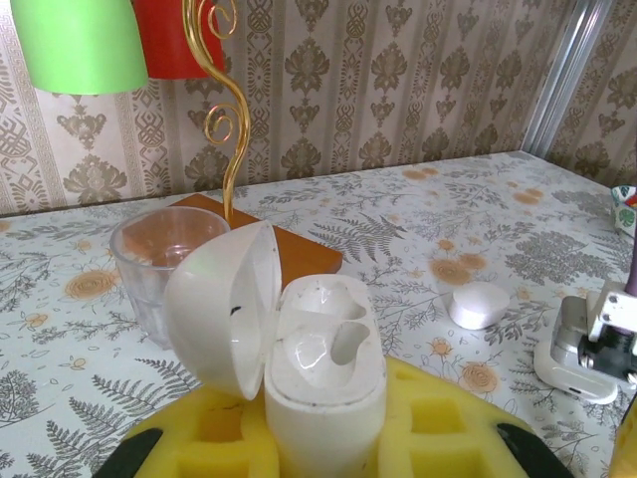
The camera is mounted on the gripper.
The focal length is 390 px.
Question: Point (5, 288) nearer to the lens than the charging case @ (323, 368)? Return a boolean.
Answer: False

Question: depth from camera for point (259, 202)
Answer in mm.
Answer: 524 millimeters or so.

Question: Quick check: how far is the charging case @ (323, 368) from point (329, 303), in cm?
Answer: About 2.3 centimeters, straight-line.

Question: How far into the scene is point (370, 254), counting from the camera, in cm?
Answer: Close to 44.8 centimeters.

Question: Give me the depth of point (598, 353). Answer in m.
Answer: 0.177 meters, roughly.

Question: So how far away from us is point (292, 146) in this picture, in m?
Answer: That's 0.587 meters.

